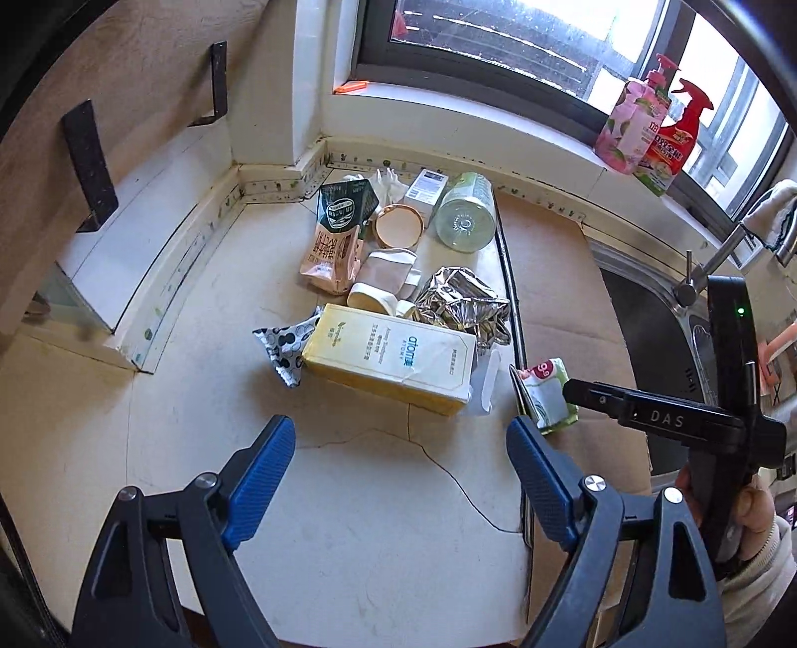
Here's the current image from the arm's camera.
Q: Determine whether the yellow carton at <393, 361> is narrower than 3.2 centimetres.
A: No
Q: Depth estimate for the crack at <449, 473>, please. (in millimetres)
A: About 208 millimetres
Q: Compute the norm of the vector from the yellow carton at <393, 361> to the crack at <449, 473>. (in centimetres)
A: About 9.4 centimetres
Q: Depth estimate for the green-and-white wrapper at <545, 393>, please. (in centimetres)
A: About 23.4 centimetres
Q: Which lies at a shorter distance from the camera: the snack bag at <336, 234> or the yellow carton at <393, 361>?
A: The yellow carton
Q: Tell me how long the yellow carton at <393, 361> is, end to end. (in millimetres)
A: About 114 millimetres
